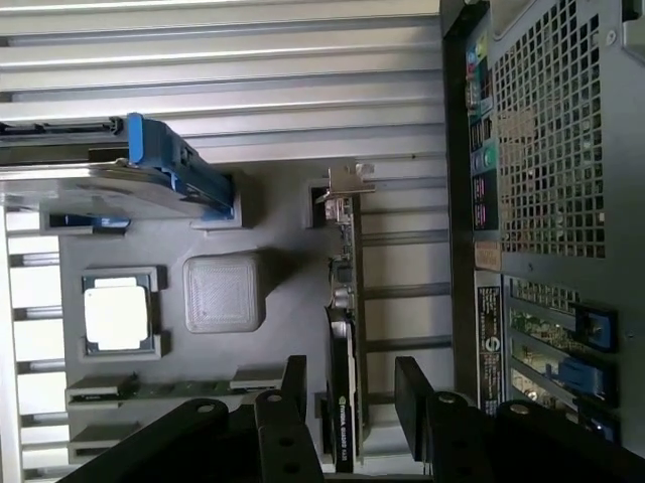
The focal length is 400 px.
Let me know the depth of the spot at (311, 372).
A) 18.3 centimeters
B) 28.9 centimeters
B)
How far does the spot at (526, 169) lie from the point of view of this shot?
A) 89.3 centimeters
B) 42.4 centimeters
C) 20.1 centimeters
C)
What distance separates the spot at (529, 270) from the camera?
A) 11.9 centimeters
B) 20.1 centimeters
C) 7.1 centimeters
B)
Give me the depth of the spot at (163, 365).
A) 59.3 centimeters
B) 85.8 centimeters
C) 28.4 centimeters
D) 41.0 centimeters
C)
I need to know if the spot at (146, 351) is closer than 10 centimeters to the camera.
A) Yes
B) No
B)
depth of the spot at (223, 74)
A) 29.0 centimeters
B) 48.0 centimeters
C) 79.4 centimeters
A)
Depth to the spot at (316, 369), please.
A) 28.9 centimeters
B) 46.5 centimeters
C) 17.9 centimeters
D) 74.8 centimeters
A)
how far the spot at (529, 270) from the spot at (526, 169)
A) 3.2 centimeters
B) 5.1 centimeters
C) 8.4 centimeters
B)
